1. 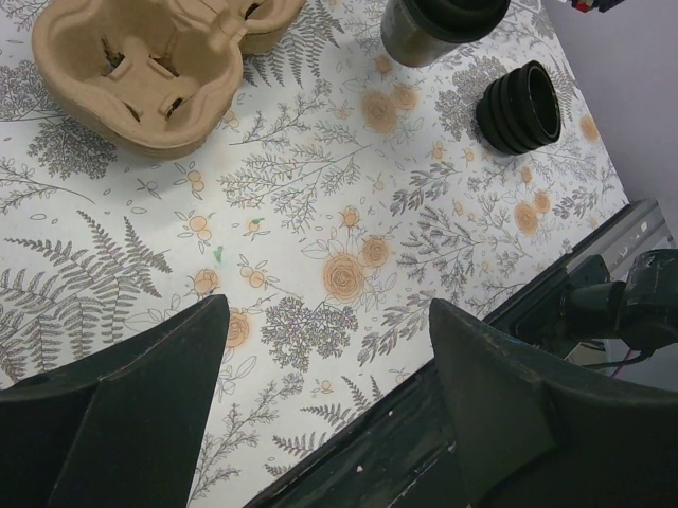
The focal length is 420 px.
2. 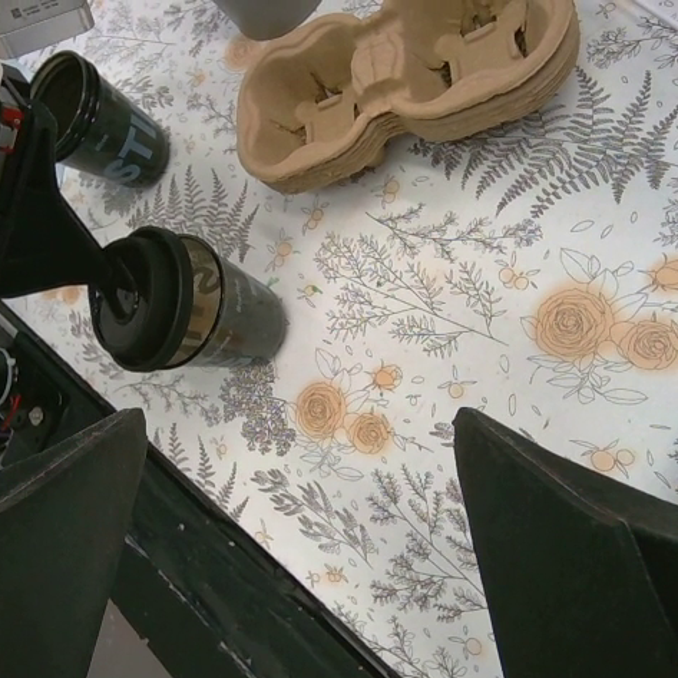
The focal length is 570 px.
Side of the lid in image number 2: left.
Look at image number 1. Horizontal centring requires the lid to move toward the left.
